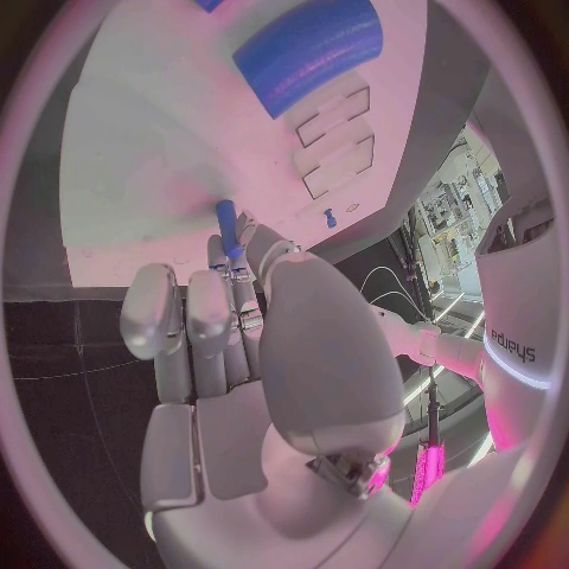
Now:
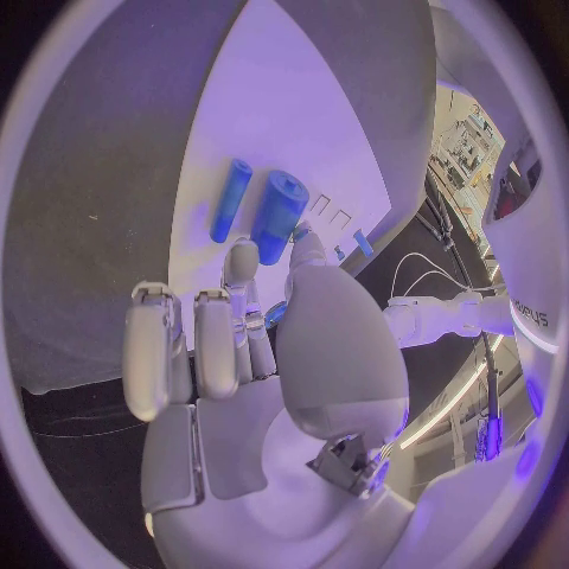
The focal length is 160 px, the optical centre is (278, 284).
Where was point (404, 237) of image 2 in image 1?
[372, 253]
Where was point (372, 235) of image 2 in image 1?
[354, 228]
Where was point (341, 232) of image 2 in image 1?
[342, 193]
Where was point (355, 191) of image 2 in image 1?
[379, 144]
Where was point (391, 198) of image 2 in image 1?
[390, 195]
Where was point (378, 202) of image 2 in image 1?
[382, 186]
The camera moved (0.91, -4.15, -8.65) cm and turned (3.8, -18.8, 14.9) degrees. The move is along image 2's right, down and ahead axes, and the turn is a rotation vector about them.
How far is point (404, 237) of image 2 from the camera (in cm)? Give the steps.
Match in image 1: (372, 253)
Lens distortion: too large to triangulate
Depth by eye ~ 61.4 cm
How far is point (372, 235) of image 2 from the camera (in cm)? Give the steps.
Match in image 1: (354, 228)
Lens distortion: too large to triangulate
Depth by eye ~ 37.8 cm
